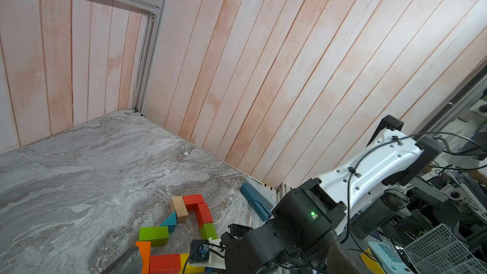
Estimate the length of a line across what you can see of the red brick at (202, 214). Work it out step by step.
Real span ≈ 5.4 cm
Endpoints: (200, 203), (205, 223)
Span in the image = √((205 − 200)² + (223 − 203)²) = 21 px
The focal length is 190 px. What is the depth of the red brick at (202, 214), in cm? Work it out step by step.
Depth = focal length × real span ÷ span in the image = 190 × 5.4 ÷ 21 = 48.9 cm
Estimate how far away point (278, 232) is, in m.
0.285
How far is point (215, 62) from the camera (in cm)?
71.5
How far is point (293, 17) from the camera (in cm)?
61.8
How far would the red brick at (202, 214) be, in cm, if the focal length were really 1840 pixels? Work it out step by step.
Depth = focal length × real span ÷ span in the image = 1840 × 5.4 ÷ 21 = 473.1 cm
